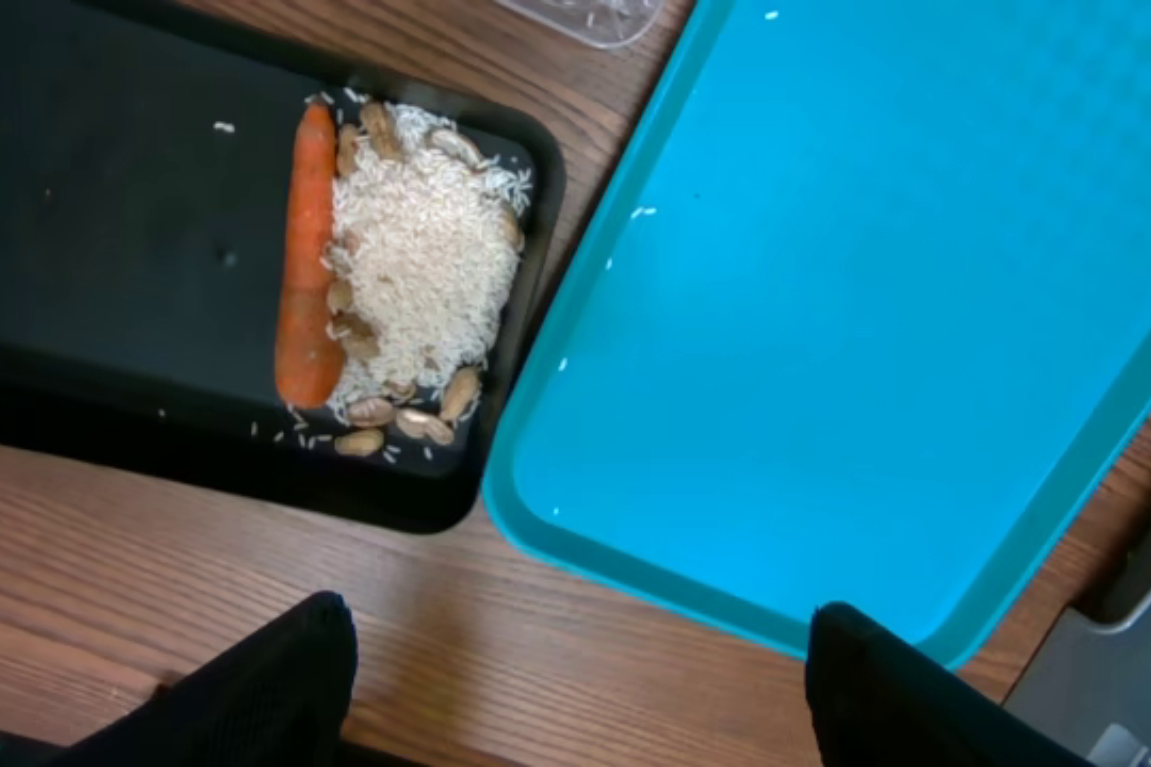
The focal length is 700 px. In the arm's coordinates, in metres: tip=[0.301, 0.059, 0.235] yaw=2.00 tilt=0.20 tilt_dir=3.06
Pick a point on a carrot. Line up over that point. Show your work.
Carrot: pixel (310, 354)
Spot straight below the gripper: (530, 316)
Gap right in the picture ~ -0.094 m
Gap up in the picture ~ -0.011 m
Picture right, in the arm's axes = (cos(yaw), sin(yaw)) = (cos(2.00), sin(2.00)) = (-0.416, 0.909)
Picture up, in the arm's axes = (-sin(yaw), cos(yaw)) = (-0.909, -0.416)
Move = gap right * picture right + gap up * picture up = -0.094 * (-0.416, 0.909) + (-0.011) * (-0.909, -0.416) = (0.049, -0.081) m
Target = tip + move = (0.301, 0.059) + (0.049, -0.081) = (0.350, -0.022) m
Distance to move = sqrt(0.049**2 + (-0.081)**2) = 0.095 m
Lined up before moving (within 0.02 m)? 0.095 >= 0.02, so no
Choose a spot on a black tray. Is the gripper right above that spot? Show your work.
Black tray: pixel (96, 224)
Spot straight below the gripper: (530, 316)
Gap right in the picture ~ -0.187 m
Gap up in the picture ~ 0.041 m
Picture right, in the arm's axes = (cos(yaw), sin(yaw)) = (cos(2.00), sin(2.00)) = (-0.416, 0.909)
Picture up, in the arm's axes = (-sin(yaw), cos(yaw)) = (-0.909, -0.416)
Move = gap right * picture right + gap up * picture up = -0.187 * (-0.416, 0.909) + 0.041 * (-0.909, -0.416) = (0.041, -0.187) m
Target = tip + move = (0.301, 0.059) + (0.041, -0.187) = (0.342, -0.128) m
Distance to move = sqrt(0.041**2 + (-0.187)**2) = 0.191 m
Lined up (within 0.02 m)? 0.191 >= 0.02, so no
